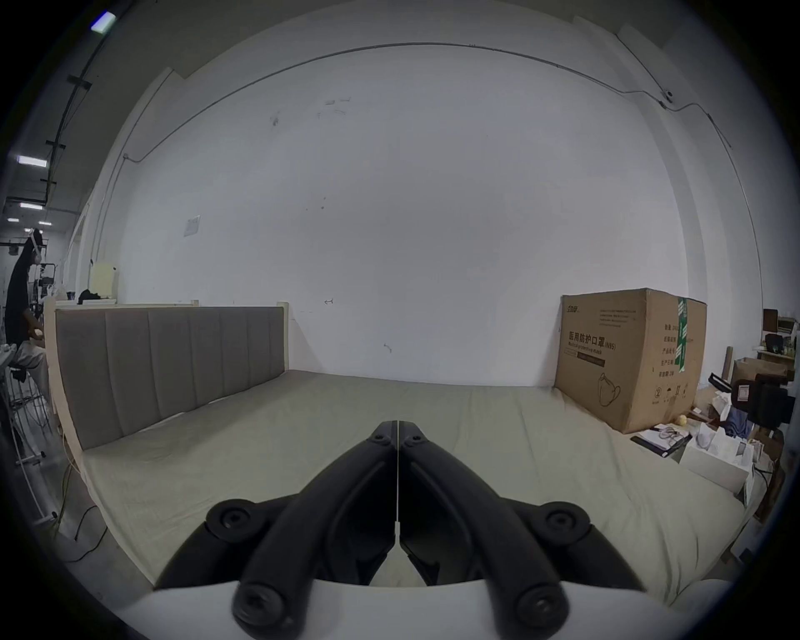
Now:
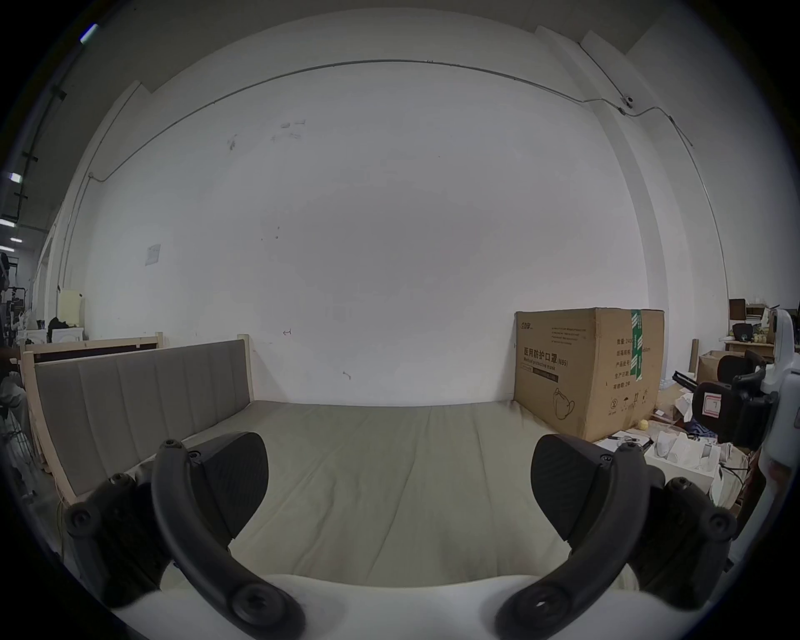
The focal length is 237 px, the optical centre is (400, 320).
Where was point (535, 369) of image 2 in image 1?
[580, 354]
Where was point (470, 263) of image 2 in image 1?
[518, 242]
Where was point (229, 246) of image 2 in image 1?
[272, 216]
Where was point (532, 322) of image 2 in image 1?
[579, 305]
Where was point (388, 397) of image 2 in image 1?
[428, 374]
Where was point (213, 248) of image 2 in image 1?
[255, 219]
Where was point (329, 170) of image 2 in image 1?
[376, 145]
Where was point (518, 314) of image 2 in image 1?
[564, 297]
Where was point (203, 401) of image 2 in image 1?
[236, 364]
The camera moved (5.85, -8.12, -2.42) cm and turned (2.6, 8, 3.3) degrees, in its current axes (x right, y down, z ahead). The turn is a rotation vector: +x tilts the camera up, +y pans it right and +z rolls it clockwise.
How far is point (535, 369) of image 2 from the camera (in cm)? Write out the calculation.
Match in image 1: (580, 354)
Lens distortion: too large to triangulate
Depth ≈ 101.3 cm
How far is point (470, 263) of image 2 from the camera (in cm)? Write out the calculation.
Match in image 1: (518, 242)
Lens distortion: too large to triangulate
Depth ≈ 122.9 cm
